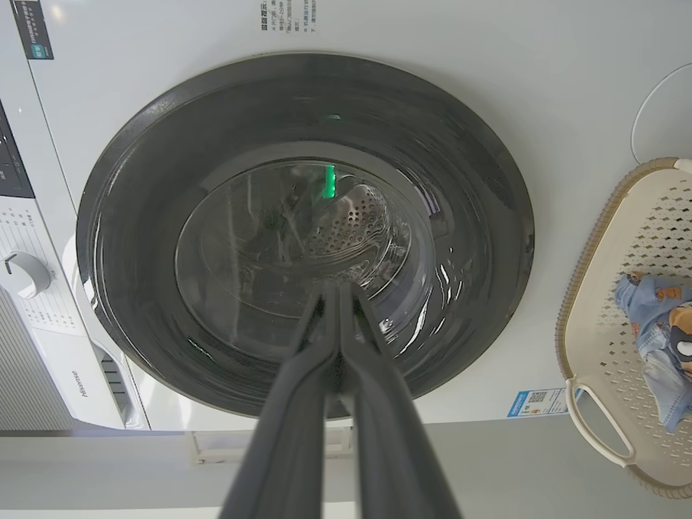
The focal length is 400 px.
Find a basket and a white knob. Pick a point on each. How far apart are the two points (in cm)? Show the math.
Basket: pixel (656, 237), depth: about 42.3 cm
White knob: pixel (20, 271), depth: about 41.9 cm
Difference in the image plane: about 68.0 cm
Depth difference = 42.3 - 41.9 = 0.4 cm
Total distance = sqrt(difference in the image plane^2 + depth difference^2) = sqrt(68.0^2 + 0.4^2) = 68.0 cm
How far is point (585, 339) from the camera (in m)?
0.483
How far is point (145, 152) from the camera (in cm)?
33.3
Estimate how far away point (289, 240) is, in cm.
48.3
